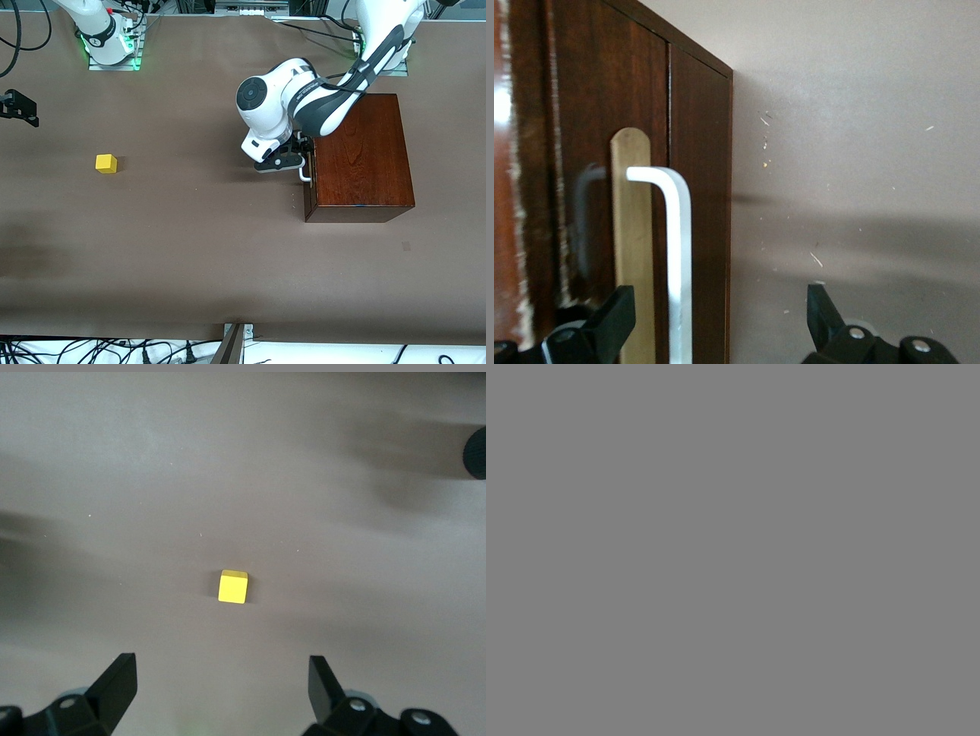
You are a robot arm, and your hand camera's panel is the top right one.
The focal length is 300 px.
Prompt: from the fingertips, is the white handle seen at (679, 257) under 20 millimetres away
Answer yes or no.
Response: no

